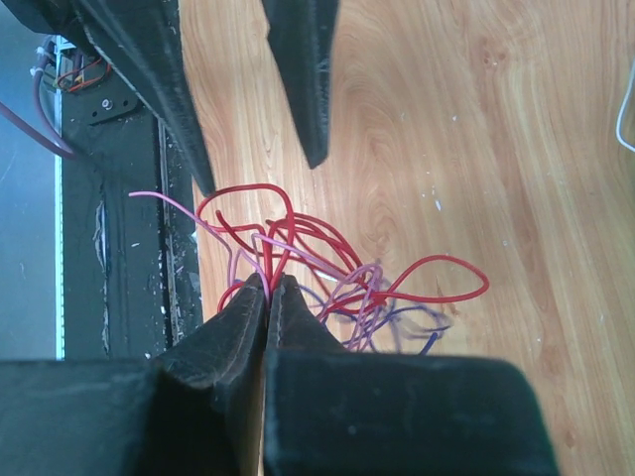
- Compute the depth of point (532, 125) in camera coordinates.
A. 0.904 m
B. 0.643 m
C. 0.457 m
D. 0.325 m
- D
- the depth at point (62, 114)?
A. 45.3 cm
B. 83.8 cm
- A
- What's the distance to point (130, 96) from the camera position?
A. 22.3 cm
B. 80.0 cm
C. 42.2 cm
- C
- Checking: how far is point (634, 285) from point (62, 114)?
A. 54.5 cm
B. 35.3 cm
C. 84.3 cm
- A
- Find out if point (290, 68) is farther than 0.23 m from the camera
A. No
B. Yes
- A
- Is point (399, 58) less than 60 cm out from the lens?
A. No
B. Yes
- B
